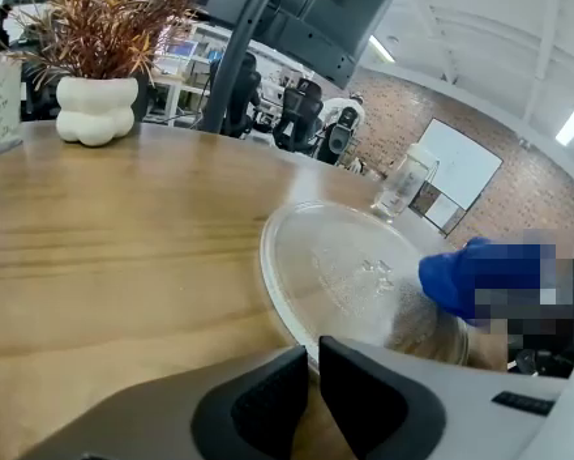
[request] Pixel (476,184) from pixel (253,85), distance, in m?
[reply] 3.055 m or so.
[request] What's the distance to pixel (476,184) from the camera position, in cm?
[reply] Around 202.8 cm.
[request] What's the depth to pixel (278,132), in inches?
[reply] It's roughly 89.8 in from the lens.
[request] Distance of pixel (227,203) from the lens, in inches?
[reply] Its depth is about 8.0 in.
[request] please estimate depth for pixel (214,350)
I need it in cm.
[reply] The camera is 9.0 cm from pixel (214,350).
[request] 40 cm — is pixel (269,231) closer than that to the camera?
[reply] yep
